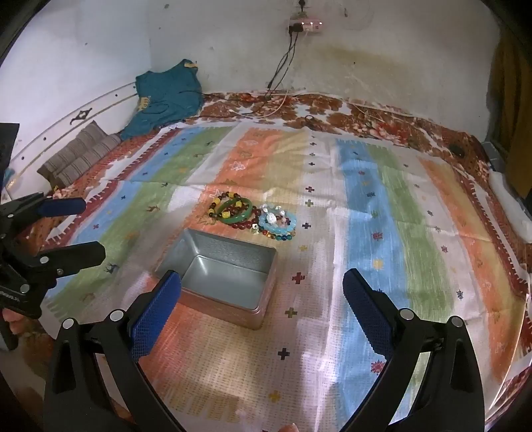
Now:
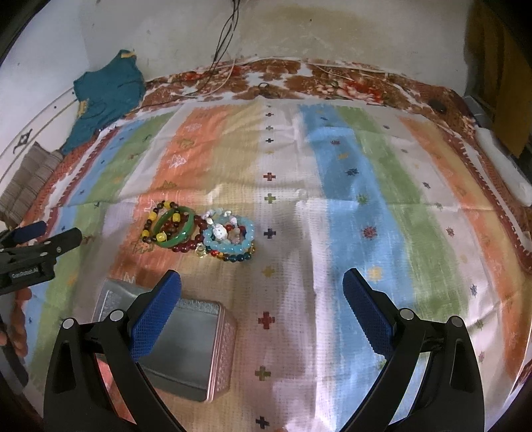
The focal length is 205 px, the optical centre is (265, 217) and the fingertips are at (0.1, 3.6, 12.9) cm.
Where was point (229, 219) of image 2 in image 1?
[279, 211]
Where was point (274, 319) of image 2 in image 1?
[304, 277]
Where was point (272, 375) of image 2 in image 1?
[298, 314]
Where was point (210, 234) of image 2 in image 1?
[264, 218]
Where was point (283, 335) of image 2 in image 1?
[309, 288]
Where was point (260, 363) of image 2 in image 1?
[290, 305]
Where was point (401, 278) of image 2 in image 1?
[397, 271]
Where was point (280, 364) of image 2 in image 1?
[304, 307]
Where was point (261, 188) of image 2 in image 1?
[303, 195]
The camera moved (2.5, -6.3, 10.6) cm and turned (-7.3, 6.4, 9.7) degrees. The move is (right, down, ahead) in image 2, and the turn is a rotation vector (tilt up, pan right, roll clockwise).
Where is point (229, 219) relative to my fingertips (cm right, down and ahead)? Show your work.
Same point in image 1: (279, 211)
Lens distortion: small
Without the rotation = (279, 211) rotated by (7.3, -6.4, -9.7) degrees = (253, 184)
Shift in y = 184 - 219 = -35 px
Pixels from centre = 184 - 217 = -33 px
Depth = (focal length * move down - pixels from centre * move ahead) / shift = (205 * (-6.3) - (-33) * 10.6) / (-35) = (-1291.5 - (-349.8)) / (-35) = -941.7 / (-35) = 26.9 cm
Right of the camera = (x - centre x) * depth / focal length = (229 - 265) * 26.9 / 205 = -4.7 cm
Down from the camera = (y - centre y) * depth / focal length = (219 - 217) * 26.9 / 205 = 0.3 cm
From the fingertips = (right, down, depth) - fingertips = (-4.7, 0.3, 26.9) - (0.1, 3.6, 12.9) = (-4.8, -3.3, 14.0) cm
Between the fingers? no
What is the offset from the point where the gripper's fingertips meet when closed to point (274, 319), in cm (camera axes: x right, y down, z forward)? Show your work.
Same point in image 1: (304, 277)
Lens distortion: too large to triangulate
Depth: about 19.4 cm
Right of the camera: about 0.9 cm
Down from the camera: about 10.7 cm
From the fingertips = (right, down, depth) - fingertips = (0.9, 10.7, 19.4) - (0.1, 3.6, 12.9) = (0.8, 7.1, 6.5) cm
Between the fingers? no
